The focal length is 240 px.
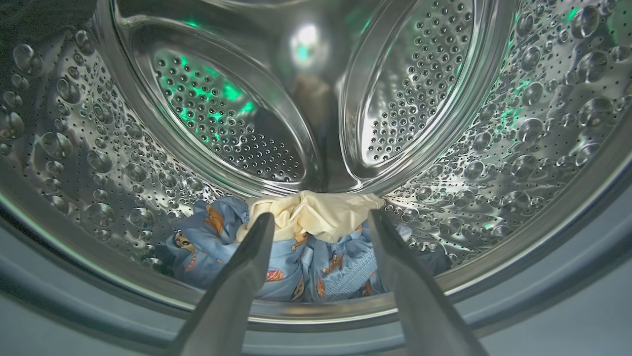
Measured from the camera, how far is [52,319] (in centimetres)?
9.9

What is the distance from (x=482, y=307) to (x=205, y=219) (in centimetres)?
23.5

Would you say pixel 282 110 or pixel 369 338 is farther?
pixel 282 110

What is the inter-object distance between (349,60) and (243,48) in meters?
0.136

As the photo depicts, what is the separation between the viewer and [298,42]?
0.292m

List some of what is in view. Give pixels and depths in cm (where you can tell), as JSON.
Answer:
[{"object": "grey gasket", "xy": [543, 302], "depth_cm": 12.0}, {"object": "cream garment", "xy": [316, 214], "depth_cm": 22.7}, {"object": "drum", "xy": [98, 163]}, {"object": "blue garments", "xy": [207, 247], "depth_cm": 21.2}, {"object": "clothes", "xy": [296, 269], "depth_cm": 22.4}]

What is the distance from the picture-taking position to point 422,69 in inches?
12.84

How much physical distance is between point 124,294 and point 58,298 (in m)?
0.031

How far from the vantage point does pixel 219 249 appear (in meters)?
0.210

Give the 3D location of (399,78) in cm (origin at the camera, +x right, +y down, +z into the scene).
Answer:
(11.4, -15.4, 33.0)

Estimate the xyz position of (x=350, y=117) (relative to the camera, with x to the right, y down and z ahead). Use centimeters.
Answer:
(4.9, -10.6, 35.3)

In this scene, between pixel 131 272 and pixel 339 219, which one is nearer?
pixel 131 272

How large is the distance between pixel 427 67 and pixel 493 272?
0.283m

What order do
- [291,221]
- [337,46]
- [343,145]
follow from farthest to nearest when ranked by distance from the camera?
[343,145] → [337,46] → [291,221]

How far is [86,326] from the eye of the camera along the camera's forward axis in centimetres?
11.0

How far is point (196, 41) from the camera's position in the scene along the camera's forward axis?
30.5 cm

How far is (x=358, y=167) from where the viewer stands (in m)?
0.394

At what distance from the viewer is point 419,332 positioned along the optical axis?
62 mm
